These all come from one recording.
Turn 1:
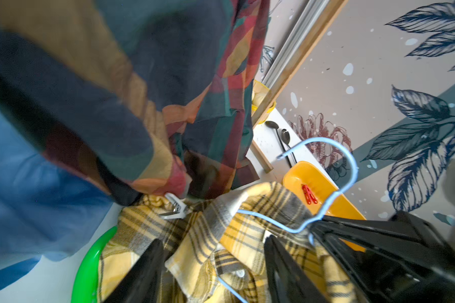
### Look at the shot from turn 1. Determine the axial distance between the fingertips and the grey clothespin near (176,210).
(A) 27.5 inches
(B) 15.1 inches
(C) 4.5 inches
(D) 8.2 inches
(C) 4.5 inches

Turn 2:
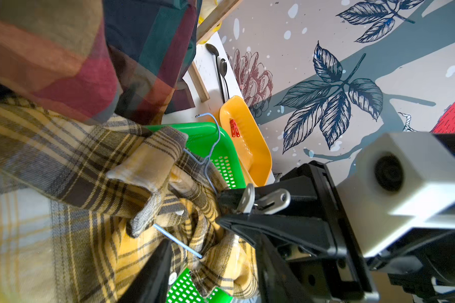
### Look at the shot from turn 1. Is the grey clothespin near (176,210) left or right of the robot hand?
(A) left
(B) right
(A) left

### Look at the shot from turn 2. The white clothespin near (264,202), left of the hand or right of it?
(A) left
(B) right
(B) right

